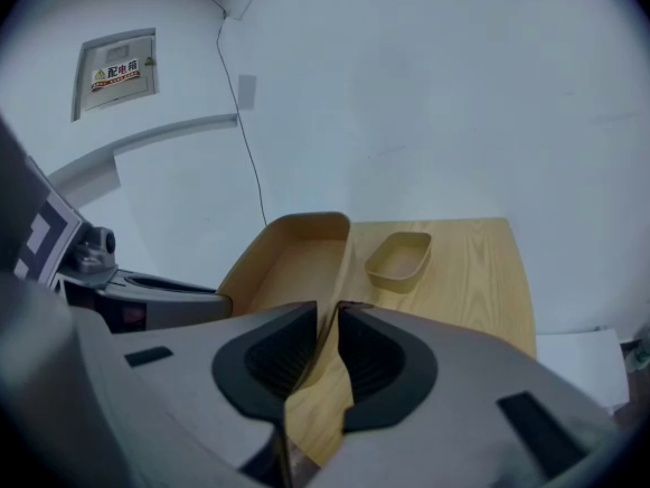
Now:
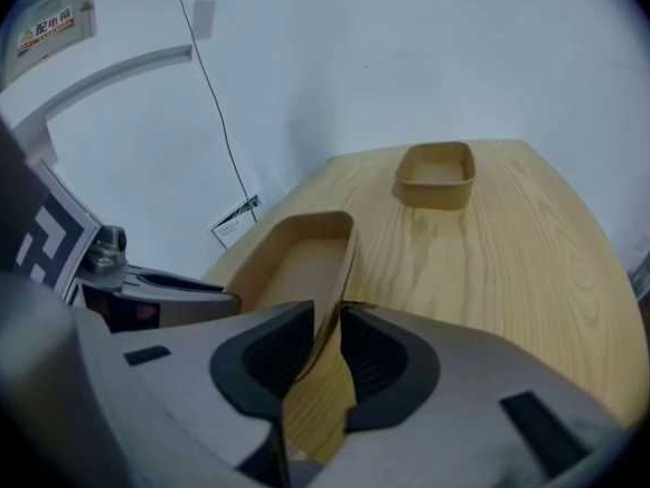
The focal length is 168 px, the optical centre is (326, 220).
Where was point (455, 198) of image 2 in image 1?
[403, 286]
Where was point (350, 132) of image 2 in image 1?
[357, 208]
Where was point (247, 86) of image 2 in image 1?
[280, 159]
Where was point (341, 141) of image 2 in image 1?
[350, 213]
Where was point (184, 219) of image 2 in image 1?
[220, 260]
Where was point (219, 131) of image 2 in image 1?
[256, 192]
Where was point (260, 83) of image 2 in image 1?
[289, 159]
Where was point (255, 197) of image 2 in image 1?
hidden
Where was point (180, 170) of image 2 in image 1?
[222, 221]
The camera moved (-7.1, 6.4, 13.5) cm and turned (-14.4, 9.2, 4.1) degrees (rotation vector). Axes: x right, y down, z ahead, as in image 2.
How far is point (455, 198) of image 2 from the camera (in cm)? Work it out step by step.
Same point in image 1: (403, 286)
Lens distortion: too large to triangulate
Estimated depth: about 17.9 cm
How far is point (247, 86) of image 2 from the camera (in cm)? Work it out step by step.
Same point in image 1: (280, 159)
Lens distortion: too large to triangulate
Estimated depth: about 55.1 cm
